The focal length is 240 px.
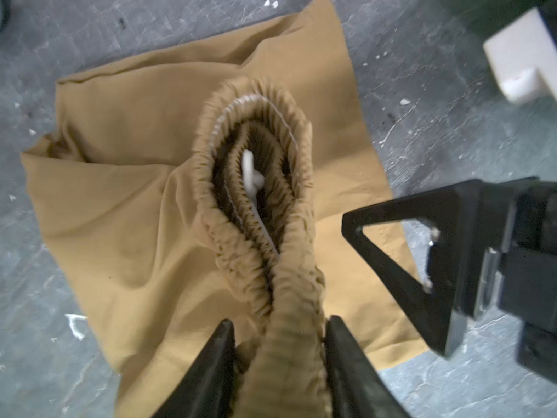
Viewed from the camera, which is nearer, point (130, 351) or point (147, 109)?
point (147, 109)

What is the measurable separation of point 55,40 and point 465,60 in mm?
373

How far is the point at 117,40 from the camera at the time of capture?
0.205m

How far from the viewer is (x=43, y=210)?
201 millimetres

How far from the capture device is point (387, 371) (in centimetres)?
24.5

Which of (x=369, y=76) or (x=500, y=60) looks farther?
(x=369, y=76)

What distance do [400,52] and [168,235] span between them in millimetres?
265

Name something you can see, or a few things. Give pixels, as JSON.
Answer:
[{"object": "gathered waistband", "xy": [257, 162]}]

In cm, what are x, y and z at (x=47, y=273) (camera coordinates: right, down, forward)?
(-21.1, 5.5, 22.2)

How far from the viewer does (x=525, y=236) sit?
8.8 cm

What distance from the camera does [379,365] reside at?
231 millimetres

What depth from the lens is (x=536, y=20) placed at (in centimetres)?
10.0

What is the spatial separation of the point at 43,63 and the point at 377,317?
367 mm

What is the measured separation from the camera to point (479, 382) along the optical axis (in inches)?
9.86

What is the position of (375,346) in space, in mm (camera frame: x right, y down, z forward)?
(91, 120, 227)

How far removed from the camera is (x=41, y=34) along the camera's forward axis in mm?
202

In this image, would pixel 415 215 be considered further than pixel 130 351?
No

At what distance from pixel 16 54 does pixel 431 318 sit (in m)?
0.352
